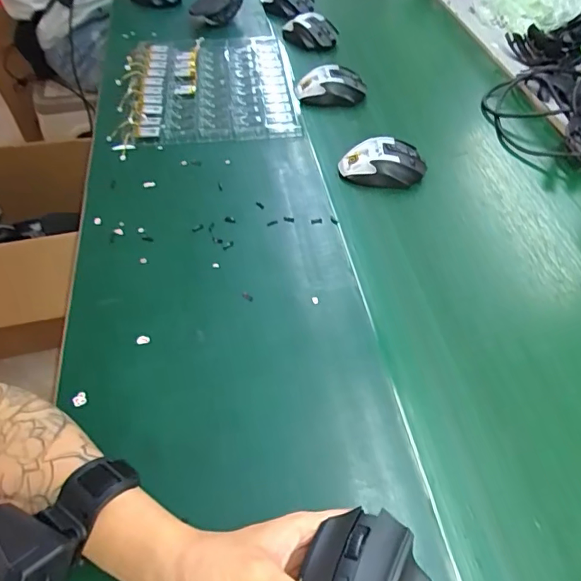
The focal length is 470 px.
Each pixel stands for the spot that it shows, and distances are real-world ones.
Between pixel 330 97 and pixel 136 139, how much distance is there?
0.988ft

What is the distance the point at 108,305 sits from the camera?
0.494 metres

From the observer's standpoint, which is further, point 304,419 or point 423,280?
point 423,280

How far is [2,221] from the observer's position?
140.2 cm

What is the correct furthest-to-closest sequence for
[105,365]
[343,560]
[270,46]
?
[270,46]
[105,365]
[343,560]

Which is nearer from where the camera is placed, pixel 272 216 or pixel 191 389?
pixel 191 389

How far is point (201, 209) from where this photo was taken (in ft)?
1.931

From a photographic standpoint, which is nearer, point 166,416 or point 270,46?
point 166,416

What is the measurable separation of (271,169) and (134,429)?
0.377 metres

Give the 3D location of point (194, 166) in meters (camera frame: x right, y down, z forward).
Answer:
(-0.126, -0.166, 0.647)

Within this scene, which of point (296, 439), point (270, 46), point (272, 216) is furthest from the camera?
point (270, 46)

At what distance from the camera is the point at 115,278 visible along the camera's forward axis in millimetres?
521

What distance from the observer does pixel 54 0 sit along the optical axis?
1131 mm

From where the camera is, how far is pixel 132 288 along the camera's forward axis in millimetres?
511

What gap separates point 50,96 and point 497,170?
3.838ft

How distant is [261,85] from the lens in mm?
760

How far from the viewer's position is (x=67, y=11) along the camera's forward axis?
1.138 meters

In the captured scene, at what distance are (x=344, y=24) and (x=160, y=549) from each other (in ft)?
4.170

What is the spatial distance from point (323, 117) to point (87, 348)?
510 millimetres

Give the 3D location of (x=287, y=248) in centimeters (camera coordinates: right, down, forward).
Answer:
(-0.2, -4.9, 54.8)

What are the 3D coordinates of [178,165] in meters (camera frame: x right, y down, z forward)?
(-0.148, -0.168, 0.650)

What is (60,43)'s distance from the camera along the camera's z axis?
1174mm

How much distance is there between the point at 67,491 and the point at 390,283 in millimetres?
373
